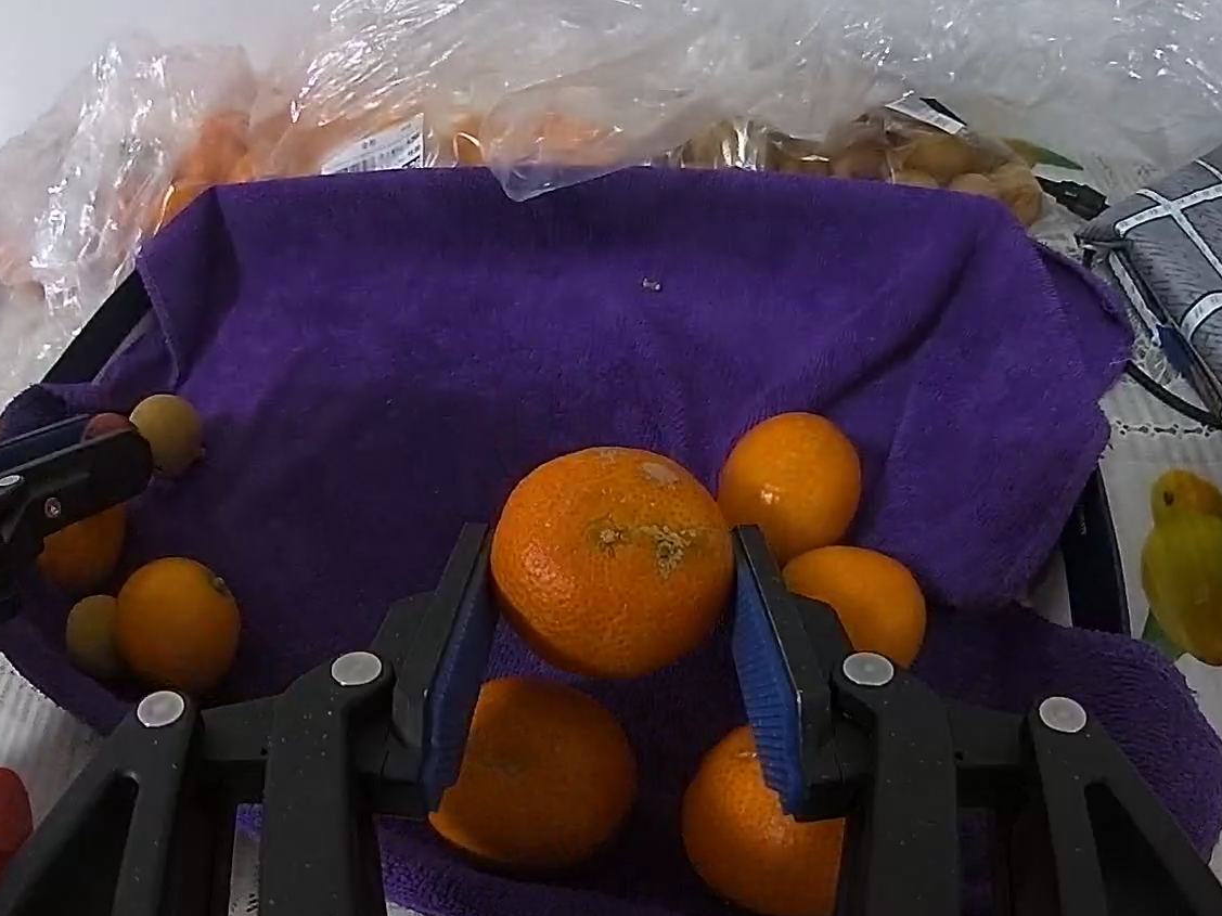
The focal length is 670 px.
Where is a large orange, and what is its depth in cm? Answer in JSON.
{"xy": [613, 563], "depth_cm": 9.8}
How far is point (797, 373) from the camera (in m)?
0.177
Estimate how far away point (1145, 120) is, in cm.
18.3
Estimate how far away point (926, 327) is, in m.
0.179
